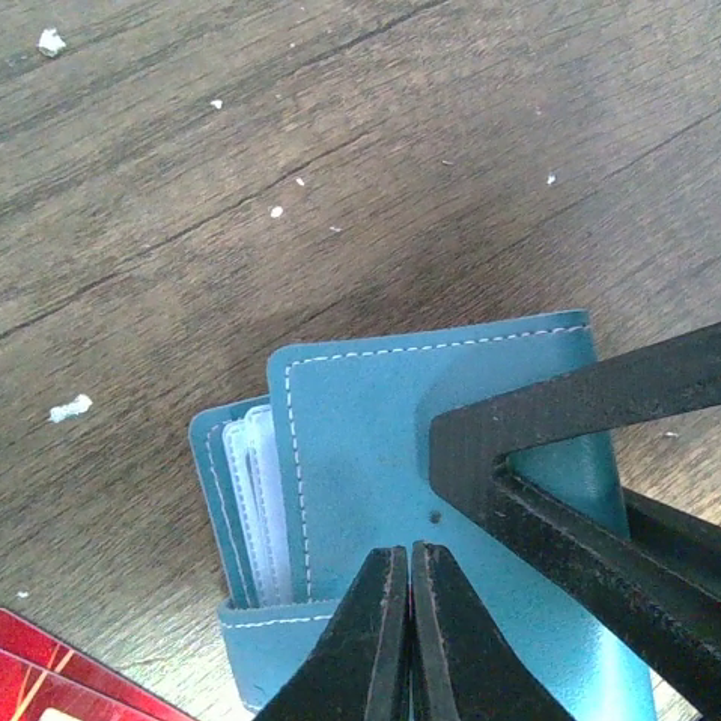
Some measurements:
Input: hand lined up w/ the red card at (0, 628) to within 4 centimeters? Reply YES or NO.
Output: NO
